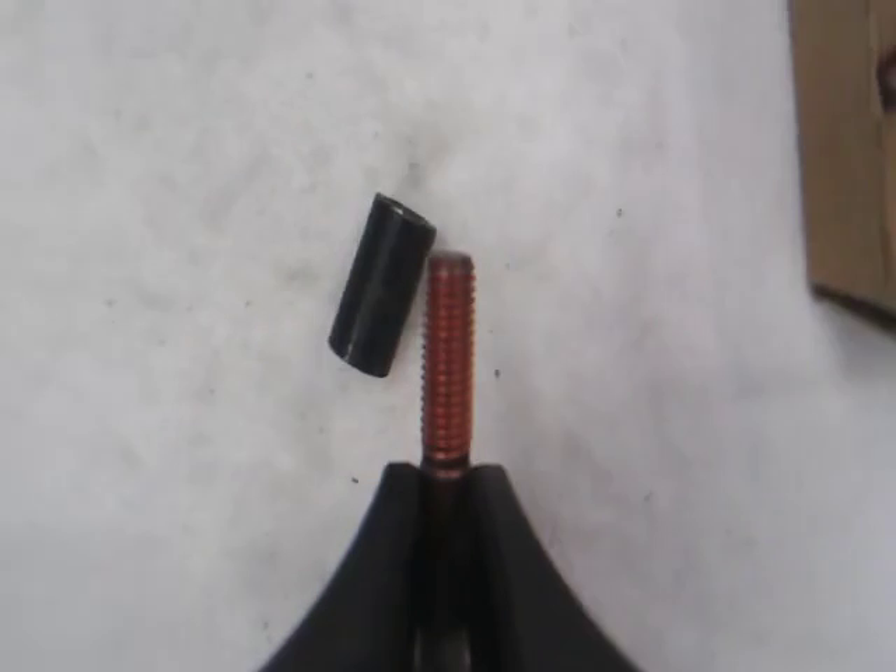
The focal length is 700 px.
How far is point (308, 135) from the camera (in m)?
0.162
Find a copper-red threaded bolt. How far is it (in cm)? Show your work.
Position in the image: (450, 283)
Endpoints: (446, 476), (451, 252)
Size in pixels = sqrt((451 - 446)**2 + (476 - 252)**2) = 224 px
Physical size ~ 3.6 cm
Depth = focal length * physical size / size in pixels = 700 * 3.6 / 224 = 11.2 cm
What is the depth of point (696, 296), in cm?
17.0
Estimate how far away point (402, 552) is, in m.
0.094
